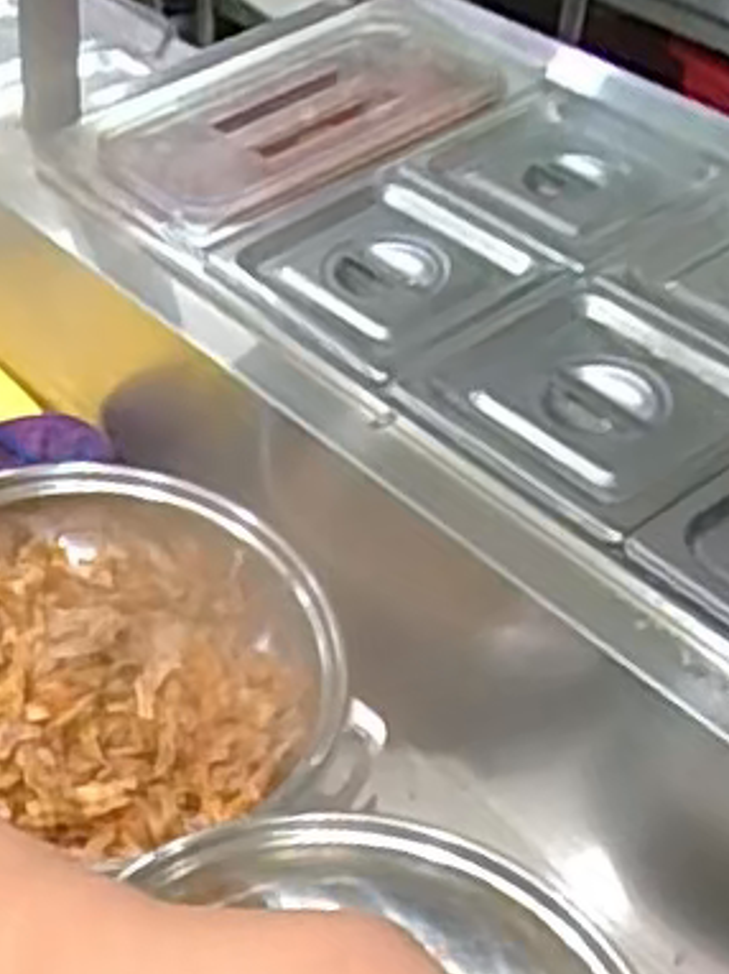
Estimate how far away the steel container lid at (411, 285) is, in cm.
89.2
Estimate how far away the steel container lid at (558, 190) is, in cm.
95.3
